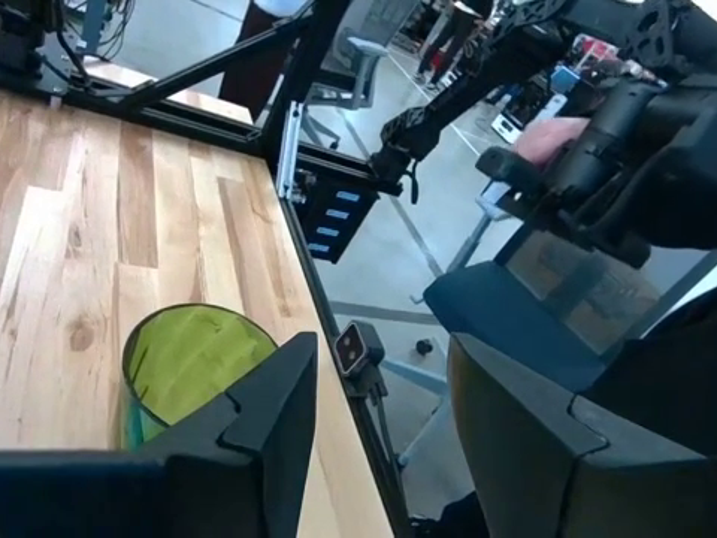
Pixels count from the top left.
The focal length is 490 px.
| the surface at <360, 142> depth (centimetres) | 337.9 |
| closer one (the surface at <408, 227>, the surface at <257, 280>) | surface at <257, 280> |
| depth at the surface at <351, 199> (centimetres) | 92.0 |
| viewer distance to the surface at <339, 172> (centimetres) | 87.9 |
